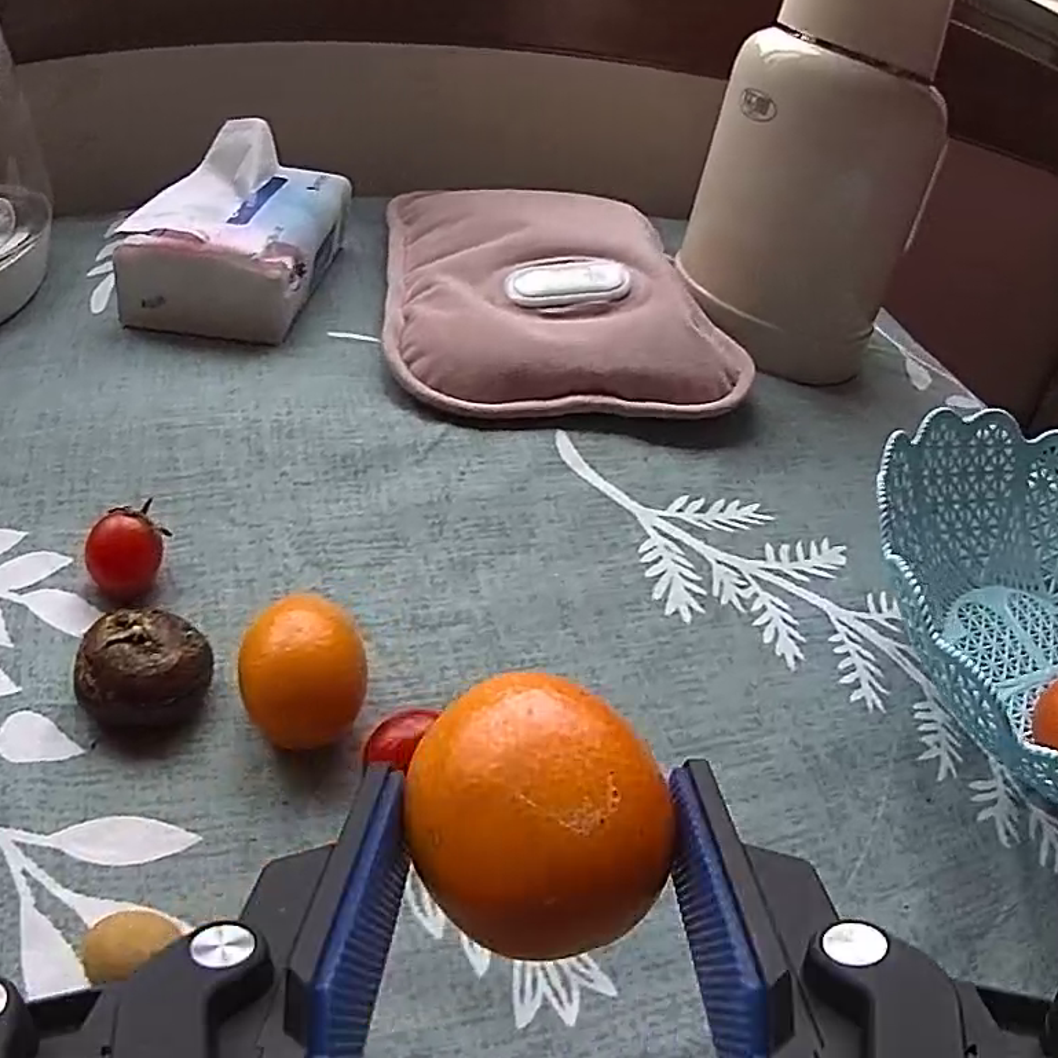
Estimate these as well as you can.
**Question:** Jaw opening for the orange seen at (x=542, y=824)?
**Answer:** roughly 3.8 centimetres

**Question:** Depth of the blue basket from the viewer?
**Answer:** roughly 34.9 centimetres

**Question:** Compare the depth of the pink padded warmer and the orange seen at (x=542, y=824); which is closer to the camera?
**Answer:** the orange

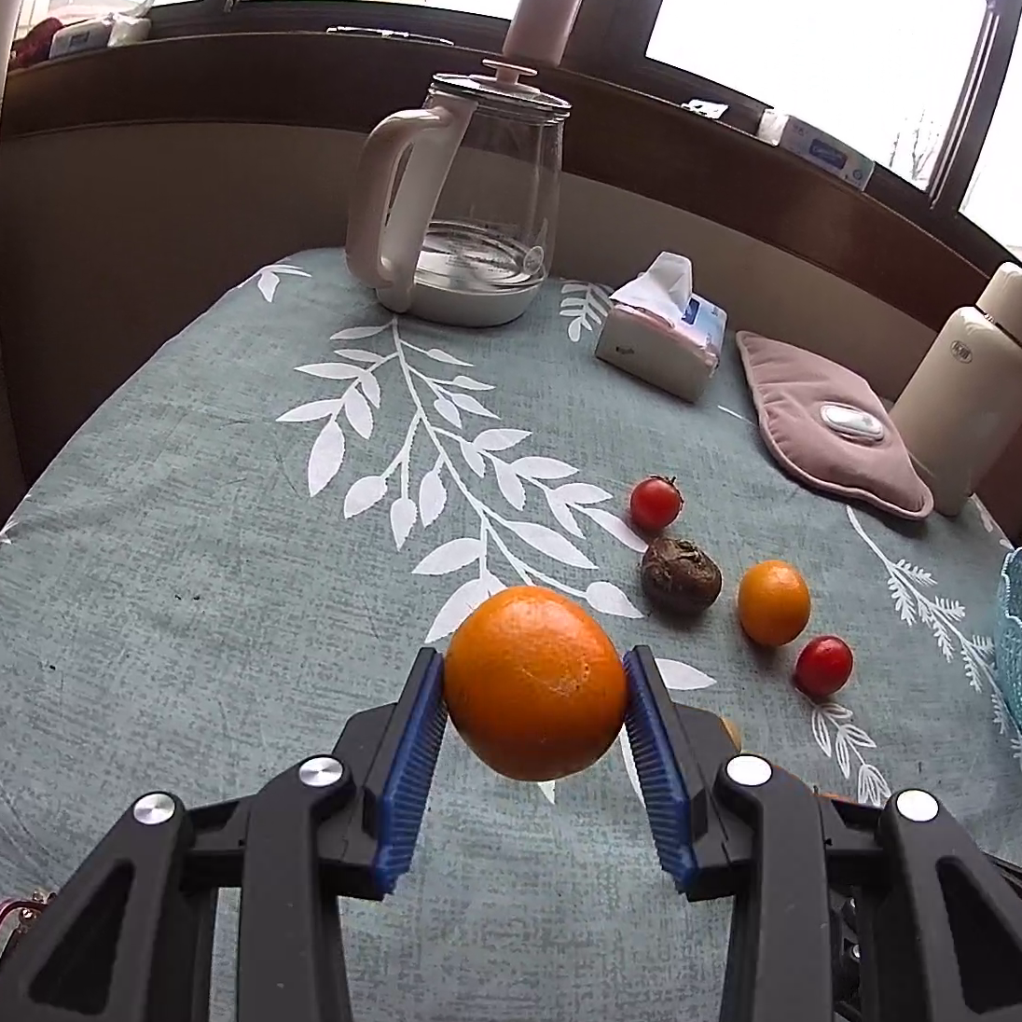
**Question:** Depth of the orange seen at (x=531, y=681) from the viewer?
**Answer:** roughly 10.4 centimetres

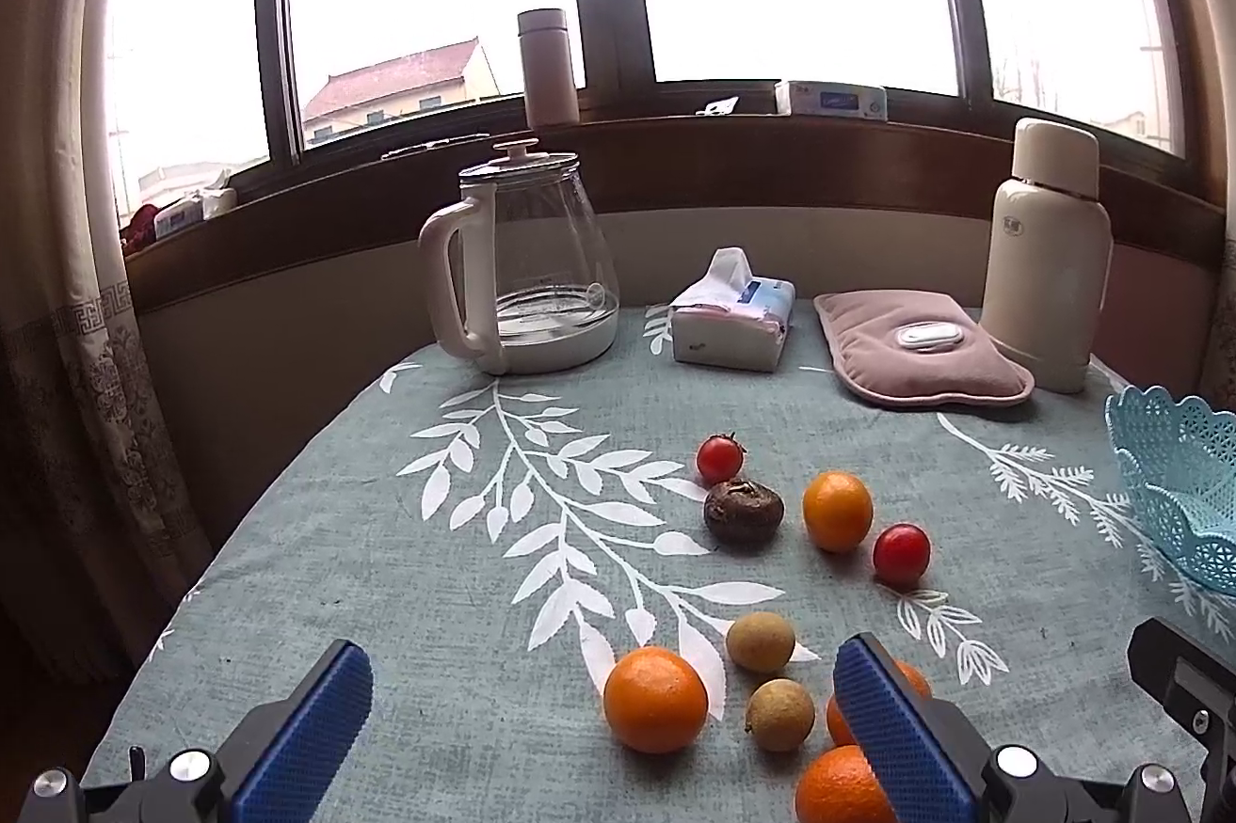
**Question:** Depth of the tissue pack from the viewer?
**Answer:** roughly 46.1 centimetres

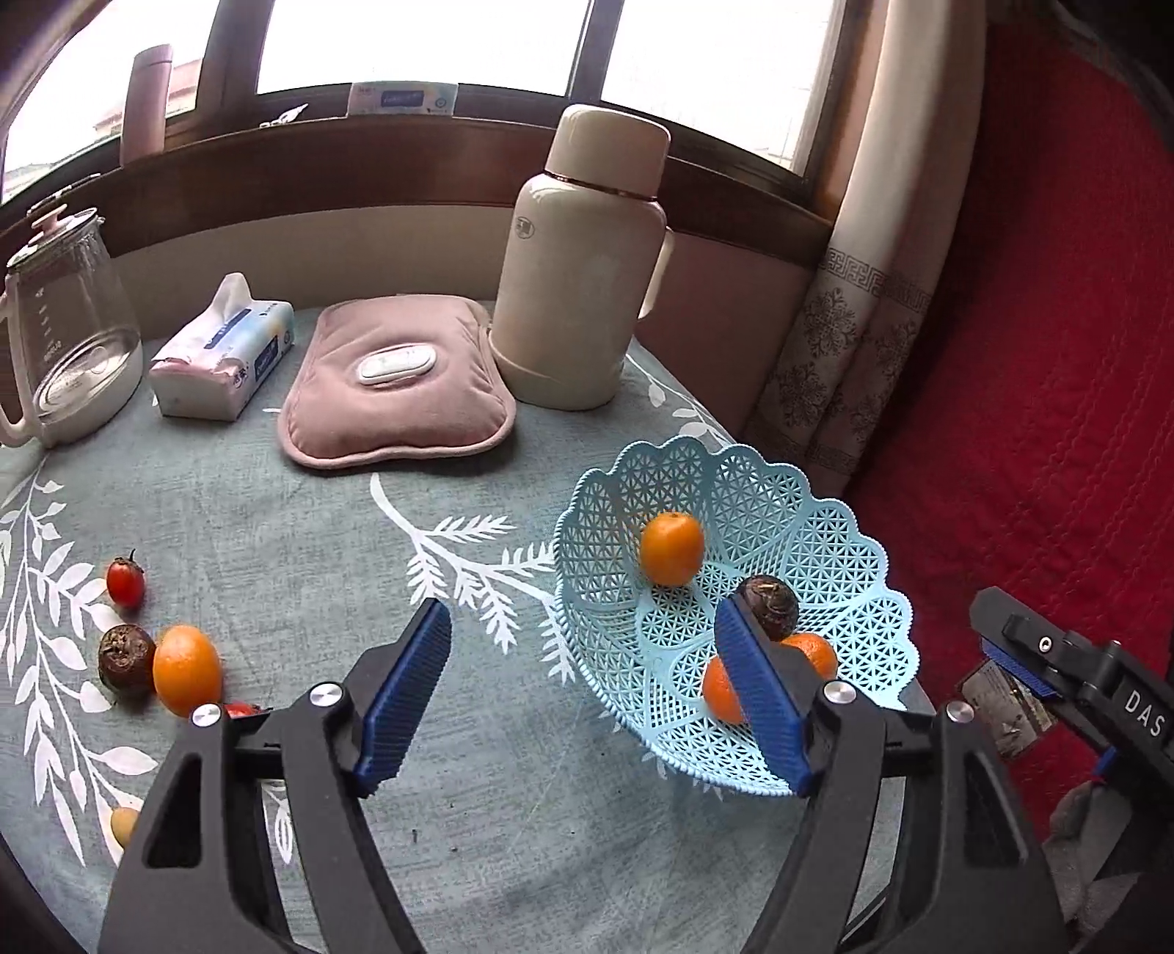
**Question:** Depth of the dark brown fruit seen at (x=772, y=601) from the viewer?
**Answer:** roughly 23.6 centimetres

